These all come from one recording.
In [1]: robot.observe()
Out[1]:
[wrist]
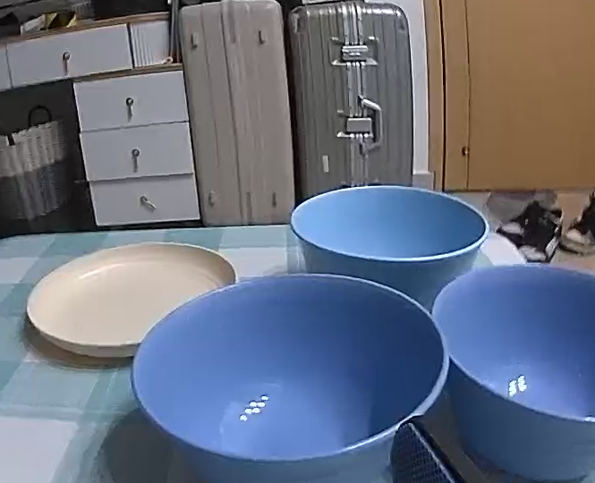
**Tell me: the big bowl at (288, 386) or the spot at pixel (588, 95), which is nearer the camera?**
the big bowl at (288, 386)

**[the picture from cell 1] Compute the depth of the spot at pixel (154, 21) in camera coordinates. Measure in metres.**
about 1.47 meters

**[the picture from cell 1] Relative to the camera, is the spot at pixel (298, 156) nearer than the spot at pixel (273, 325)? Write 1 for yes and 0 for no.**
0

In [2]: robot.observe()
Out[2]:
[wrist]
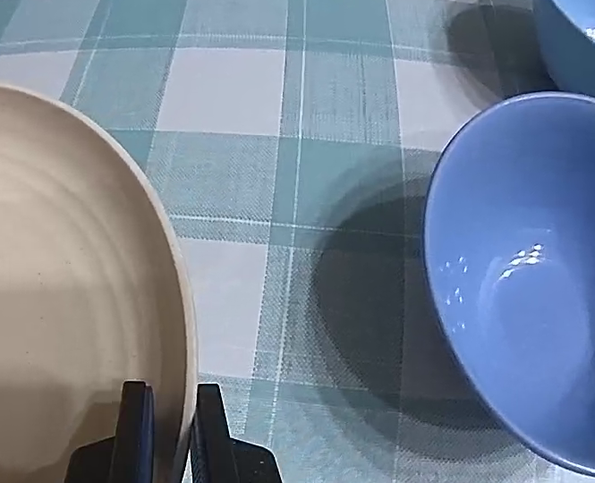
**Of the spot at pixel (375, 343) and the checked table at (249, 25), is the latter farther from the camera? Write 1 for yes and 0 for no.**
1

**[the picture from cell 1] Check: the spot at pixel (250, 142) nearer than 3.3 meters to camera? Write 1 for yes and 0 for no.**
1

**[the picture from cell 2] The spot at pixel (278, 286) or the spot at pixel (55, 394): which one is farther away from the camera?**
the spot at pixel (278, 286)

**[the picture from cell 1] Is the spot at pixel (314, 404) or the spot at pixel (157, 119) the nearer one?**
the spot at pixel (314, 404)

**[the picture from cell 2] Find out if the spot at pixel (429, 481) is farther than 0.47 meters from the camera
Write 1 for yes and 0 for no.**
0

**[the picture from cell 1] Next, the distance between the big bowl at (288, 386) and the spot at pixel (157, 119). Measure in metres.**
about 1.35 meters

